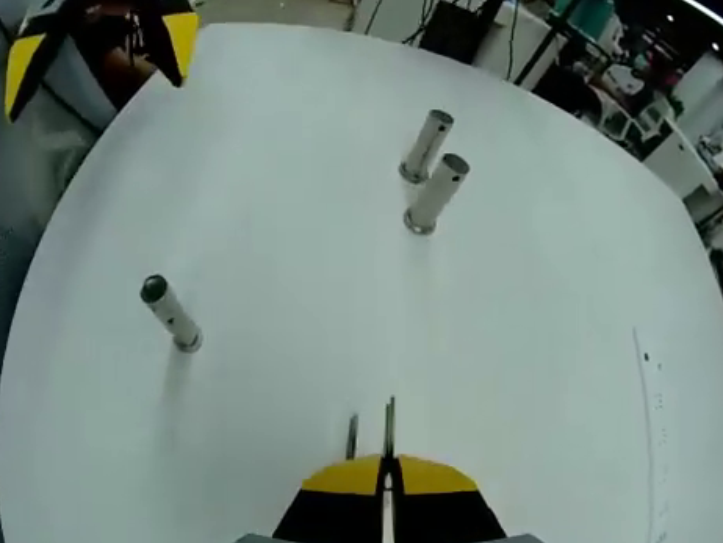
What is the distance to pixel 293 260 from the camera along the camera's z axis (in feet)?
0.69

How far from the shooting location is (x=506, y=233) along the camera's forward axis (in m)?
0.27

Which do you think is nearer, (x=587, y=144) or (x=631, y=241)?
(x=631, y=241)

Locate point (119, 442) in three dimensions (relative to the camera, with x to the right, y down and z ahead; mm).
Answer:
(-137, 89, 131)

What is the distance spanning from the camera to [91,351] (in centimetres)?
15.0

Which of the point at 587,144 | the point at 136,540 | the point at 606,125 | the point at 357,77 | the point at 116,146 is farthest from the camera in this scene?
the point at 606,125

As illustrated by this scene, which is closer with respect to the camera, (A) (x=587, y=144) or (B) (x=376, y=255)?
(B) (x=376, y=255)

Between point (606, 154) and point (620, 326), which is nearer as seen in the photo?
point (620, 326)

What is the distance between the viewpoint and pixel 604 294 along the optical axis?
10.99 inches

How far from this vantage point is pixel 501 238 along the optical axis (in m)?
0.27

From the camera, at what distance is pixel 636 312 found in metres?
0.29

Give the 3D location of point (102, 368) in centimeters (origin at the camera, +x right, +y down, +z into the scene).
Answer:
(-15.5, 5.1, 14.8)

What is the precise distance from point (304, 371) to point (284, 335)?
2.4 centimetres

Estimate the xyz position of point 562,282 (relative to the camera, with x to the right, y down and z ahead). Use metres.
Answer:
(0.184, 0.005, 0.267)

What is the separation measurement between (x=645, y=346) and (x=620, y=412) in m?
0.11

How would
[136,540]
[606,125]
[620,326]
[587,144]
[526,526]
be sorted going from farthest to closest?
[606,125] → [587,144] → [620,326] → [526,526] → [136,540]

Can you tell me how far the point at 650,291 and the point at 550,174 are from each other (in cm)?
20.7

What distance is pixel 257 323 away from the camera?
18.6 centimetres

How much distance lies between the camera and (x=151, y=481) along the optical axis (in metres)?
0.13

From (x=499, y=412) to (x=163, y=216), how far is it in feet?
0.88

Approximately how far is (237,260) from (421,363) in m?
0.13

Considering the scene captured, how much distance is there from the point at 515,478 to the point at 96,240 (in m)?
0.34

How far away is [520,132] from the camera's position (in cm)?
38.5
